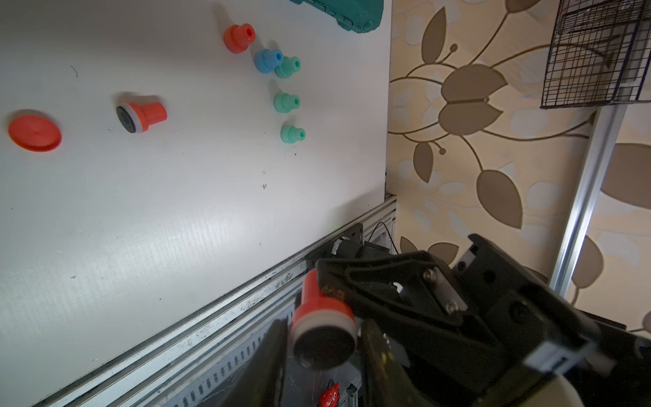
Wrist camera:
**Question:** What's the forward offset of the red cap located at (240, 34) from the fingertips along the tool axis in cm?
**Answer:** 25.5 cm

**Question:** Gripper-to-red cap located at (240, 34) alignment offset, please. [cm]
**Answer:** Left: 9.7 cm, up: 13.2 cm

